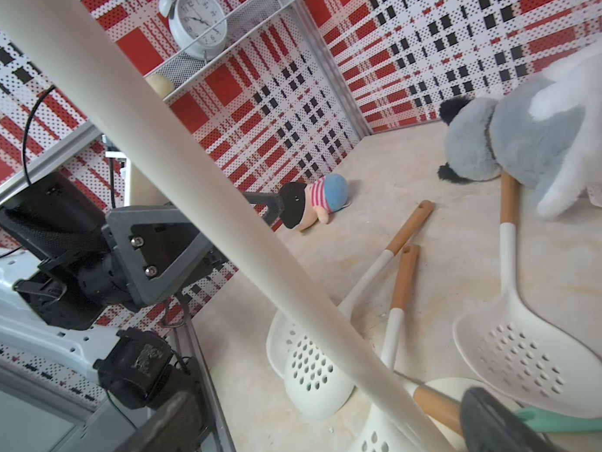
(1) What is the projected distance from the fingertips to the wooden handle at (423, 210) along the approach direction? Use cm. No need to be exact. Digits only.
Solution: 38
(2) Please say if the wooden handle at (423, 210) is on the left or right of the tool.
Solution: right
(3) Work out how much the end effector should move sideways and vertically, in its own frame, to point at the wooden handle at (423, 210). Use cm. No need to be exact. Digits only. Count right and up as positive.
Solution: 15, -7
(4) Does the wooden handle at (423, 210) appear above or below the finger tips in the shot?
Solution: above
